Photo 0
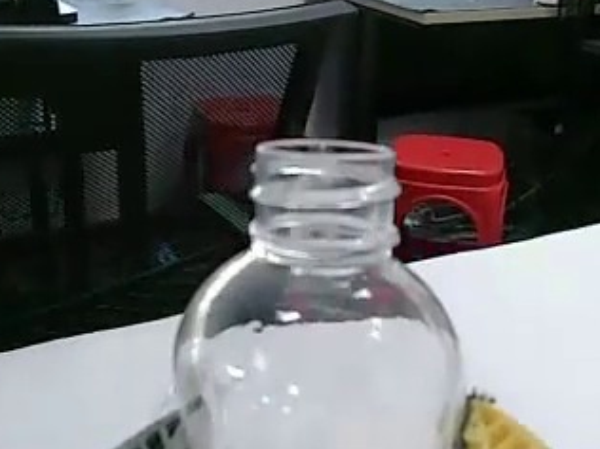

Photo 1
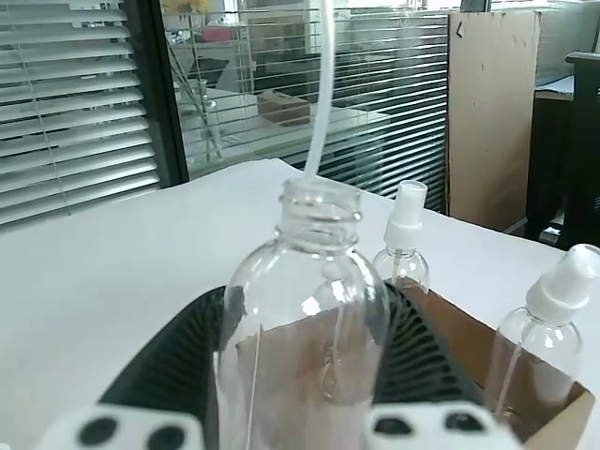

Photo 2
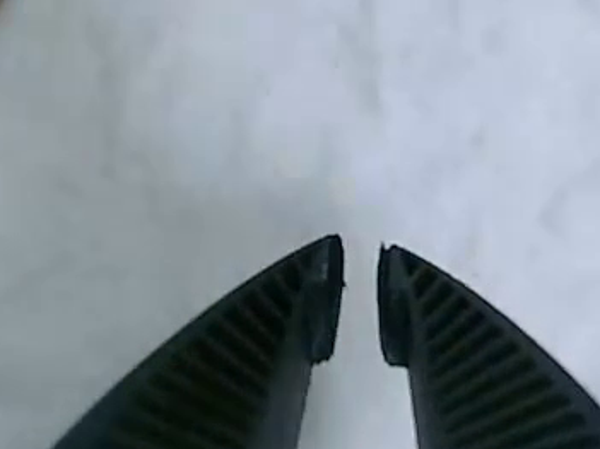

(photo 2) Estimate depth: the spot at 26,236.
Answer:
From the lens, the spot at 26,236 is about 17.4 cm away.
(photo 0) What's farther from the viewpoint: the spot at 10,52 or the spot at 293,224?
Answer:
Of the two, the spot at 10,52 and the spot at 293,224, the farther is the spot at 10,52.
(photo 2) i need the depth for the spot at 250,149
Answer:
From the lens, the spot at 250,149 is about 17.0 cm away.
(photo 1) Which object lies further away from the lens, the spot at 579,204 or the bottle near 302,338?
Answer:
When the spot at 579,204 and the bottle near 302,338 are compared by camera distance, the farther is the spot at 579,204.
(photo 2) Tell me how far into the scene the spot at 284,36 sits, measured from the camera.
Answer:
In camera coordinates, the spot at 284,36 has a depth of 17.2 cm.
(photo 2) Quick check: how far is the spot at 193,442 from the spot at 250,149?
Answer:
The distance of the spot at 193,442 from the spot at 250,149 is about 8.6 cm.
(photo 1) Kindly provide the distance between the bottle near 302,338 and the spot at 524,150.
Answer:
The segment joining the bottle near 302,338 and the spot at 524,150 has a length of 140.0 cm.
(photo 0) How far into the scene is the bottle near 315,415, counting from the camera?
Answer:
The estimated depth of the bottle near 315,415 from the camera is 11.0 cm.
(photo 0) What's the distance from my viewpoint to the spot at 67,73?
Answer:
The z-distance from the camera to the spot at 67,73 is 63.4 cm.
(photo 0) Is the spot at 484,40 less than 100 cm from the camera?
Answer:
no
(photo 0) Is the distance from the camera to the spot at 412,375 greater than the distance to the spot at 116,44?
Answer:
no
